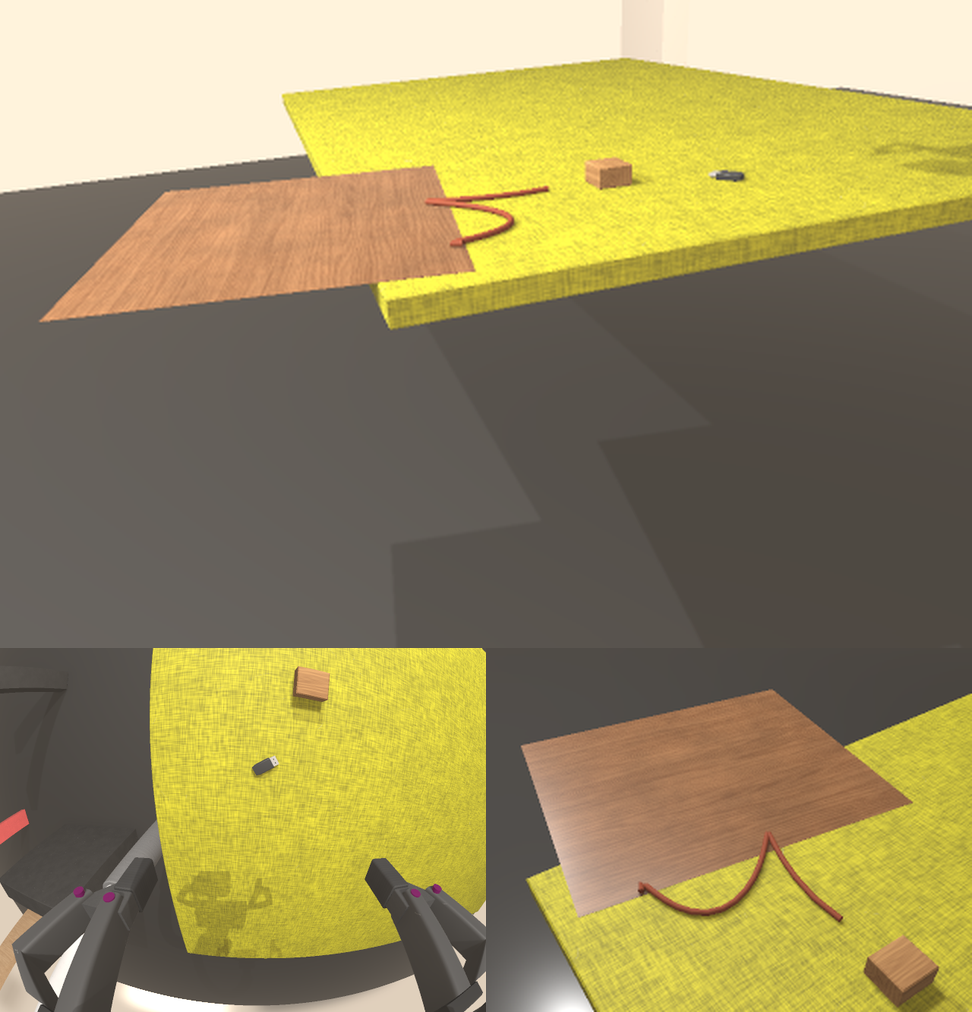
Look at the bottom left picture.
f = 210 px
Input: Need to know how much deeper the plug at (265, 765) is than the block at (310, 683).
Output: 0.073 m.
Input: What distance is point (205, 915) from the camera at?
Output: 0.458 m.
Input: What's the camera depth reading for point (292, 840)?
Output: 0.358 m.
